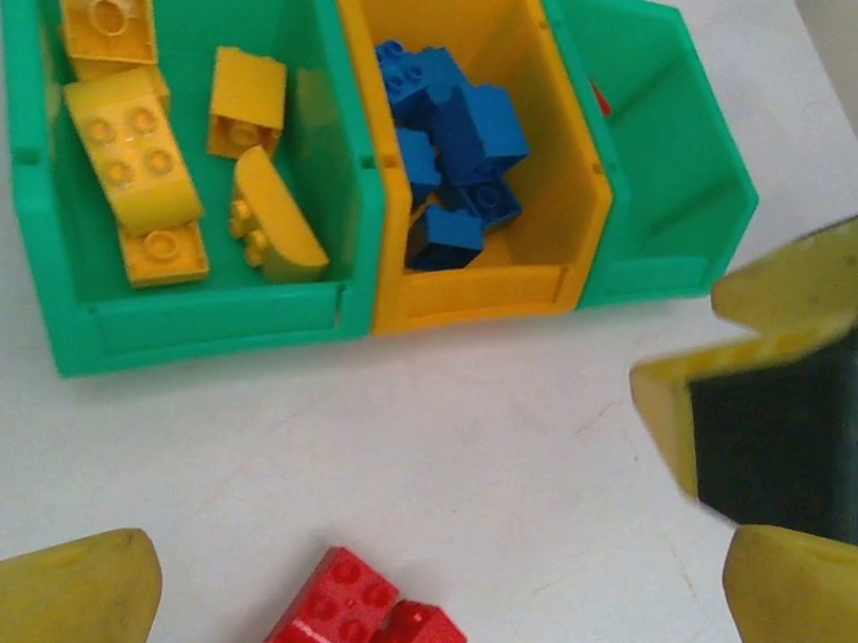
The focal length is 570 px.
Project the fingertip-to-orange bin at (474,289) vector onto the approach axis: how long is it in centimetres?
Approx. 18.7 cm.
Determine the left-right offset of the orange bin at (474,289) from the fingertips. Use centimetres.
Roughly 1.8 cm right for the orange bin at (474,289).
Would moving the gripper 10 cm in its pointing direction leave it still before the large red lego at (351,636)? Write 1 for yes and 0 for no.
0
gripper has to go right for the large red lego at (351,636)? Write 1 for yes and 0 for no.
0
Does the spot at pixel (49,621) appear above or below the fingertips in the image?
The spot at pixel (49,621) appears below the fingertips in the image.
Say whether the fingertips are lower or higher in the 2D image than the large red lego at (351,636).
In the 2D image, the fingertips appear higher than the large red lego at (351,636).
